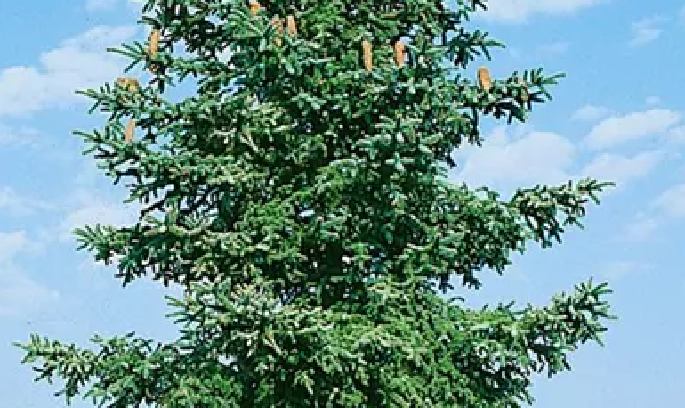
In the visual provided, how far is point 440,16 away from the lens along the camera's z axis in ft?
35.8

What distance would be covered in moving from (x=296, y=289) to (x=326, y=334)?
113 cm

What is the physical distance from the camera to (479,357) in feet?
32.5

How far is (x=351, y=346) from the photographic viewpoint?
30.1 ft

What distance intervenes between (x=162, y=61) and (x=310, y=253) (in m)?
1.89

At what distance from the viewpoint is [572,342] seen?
10.0 meters

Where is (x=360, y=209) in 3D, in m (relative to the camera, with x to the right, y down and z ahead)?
(0.13, 0.04, 10.02)

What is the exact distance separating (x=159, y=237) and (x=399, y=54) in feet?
7.43

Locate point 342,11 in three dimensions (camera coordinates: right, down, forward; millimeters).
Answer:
(-2, -1473, 10619)

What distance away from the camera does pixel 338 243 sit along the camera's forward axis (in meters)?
9.96

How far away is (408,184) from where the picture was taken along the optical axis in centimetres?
1009

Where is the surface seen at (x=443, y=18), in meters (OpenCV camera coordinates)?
(0.80, -1.46, 10.95)

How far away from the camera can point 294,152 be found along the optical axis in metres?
10.2

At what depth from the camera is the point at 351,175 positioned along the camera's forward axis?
32.0ft

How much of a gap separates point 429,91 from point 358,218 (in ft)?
3.45

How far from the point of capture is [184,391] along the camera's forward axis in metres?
9.69

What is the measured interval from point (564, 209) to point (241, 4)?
2.86m

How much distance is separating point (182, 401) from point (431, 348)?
1823mm
